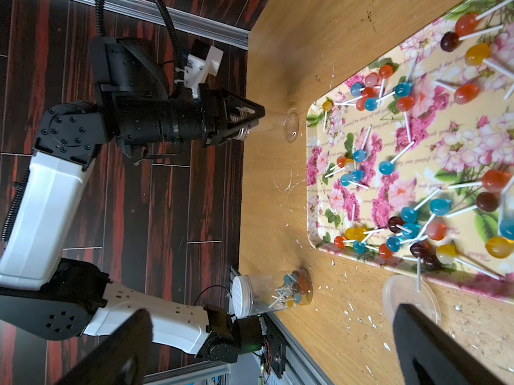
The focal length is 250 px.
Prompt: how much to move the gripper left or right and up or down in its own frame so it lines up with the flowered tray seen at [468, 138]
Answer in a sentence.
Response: The in-plane displacement from the gripper axis to the flowered tray seen at [468, 138] amounts to 16.0 centimetres right and 2.3 centimetres up.

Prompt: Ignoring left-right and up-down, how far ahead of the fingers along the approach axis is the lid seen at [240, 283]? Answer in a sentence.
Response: The along-axis distance from the fingertips to the lid seen at [240, 283] works out to 20.8 centimetres.

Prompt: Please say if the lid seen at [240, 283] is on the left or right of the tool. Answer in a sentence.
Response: Horizontally, the lid seen at [240, 283] is offset from the gripper to the left.

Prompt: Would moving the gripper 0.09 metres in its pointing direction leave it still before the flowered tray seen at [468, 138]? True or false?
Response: True.

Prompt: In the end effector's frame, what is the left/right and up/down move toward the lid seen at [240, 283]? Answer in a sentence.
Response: In the gripper frame, pointing the fingers straight at the lid seen at [240, 283] calls for a shift of 4.5 centimetres left and 21.3 centimetres down.

